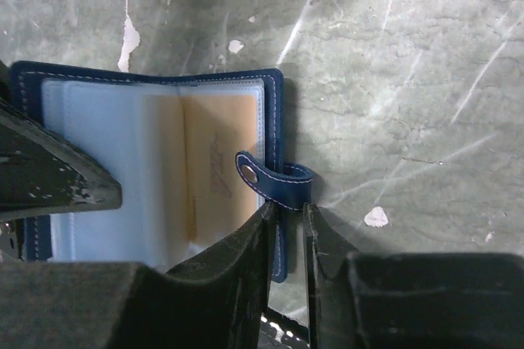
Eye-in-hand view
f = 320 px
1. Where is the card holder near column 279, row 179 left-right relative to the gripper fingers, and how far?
0.4 cm left, roughly.
